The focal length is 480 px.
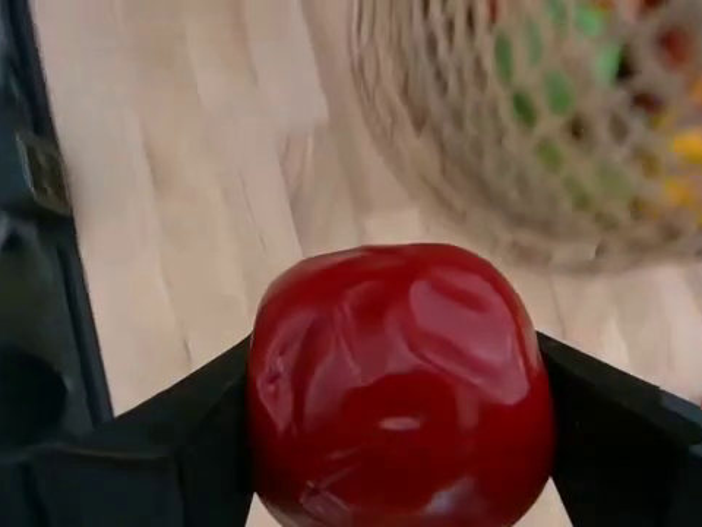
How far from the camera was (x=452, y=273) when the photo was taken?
0.272 ft

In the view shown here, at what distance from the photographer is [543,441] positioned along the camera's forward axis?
0.079 m

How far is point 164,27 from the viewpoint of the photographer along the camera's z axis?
37.4cm

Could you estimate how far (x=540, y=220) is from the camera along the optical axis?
0.351 m

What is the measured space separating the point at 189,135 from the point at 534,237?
27.5cm

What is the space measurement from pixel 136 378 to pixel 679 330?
1.382 ft

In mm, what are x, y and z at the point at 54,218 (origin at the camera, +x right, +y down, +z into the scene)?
(-204, -31, 330)

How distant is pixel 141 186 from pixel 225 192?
0.062 metres

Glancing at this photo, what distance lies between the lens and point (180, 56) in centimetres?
37.1

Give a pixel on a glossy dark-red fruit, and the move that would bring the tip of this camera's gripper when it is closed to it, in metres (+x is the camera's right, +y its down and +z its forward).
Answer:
[397,384], offset (-0.006, -0.001, -0.035)

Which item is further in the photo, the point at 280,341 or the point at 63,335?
the point at 63,335

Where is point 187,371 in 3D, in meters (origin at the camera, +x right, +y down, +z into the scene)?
(-0.116, 0.076, 0.339)

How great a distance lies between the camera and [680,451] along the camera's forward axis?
0.190ft

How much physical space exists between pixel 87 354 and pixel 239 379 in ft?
1.005

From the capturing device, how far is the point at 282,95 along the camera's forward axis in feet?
1.228

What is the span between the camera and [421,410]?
73mm

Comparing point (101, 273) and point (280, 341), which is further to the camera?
point (101, 273)

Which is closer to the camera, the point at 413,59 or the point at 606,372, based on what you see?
the point at 606,372
